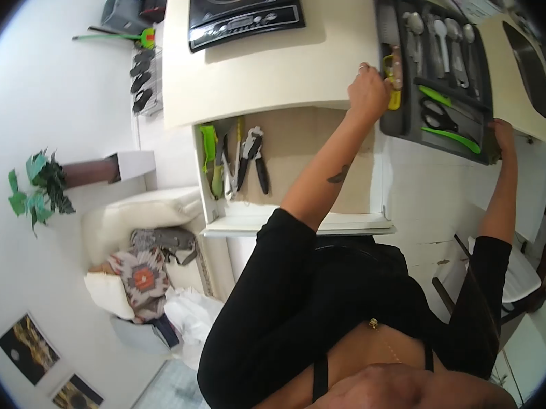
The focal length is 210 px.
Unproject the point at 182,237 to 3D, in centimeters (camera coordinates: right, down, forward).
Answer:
(-47.8, 17.0, 102.4)

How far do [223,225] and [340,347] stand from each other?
0.540 metres

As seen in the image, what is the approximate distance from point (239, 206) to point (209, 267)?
0.665 m

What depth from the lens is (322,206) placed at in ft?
1.020

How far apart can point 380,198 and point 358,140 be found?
12.91 inches

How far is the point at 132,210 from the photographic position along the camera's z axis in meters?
0.976

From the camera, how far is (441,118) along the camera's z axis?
323mm

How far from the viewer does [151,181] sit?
5.089ft

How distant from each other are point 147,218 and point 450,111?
1.288 m

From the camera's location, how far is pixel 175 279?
1247 millimetres

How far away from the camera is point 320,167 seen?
0.978 ft

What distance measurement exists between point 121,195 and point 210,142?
1.216 metres

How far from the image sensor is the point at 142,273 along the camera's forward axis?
1.055 m

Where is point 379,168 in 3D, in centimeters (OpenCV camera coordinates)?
(30.1, -10.2, 53.7)

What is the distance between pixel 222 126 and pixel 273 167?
189 mm

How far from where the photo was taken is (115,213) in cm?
98.4

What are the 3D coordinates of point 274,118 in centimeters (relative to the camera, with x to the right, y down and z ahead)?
(0.6, -24.2, 56.0)

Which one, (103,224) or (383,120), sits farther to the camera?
(103,224)

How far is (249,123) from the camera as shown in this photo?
573mm
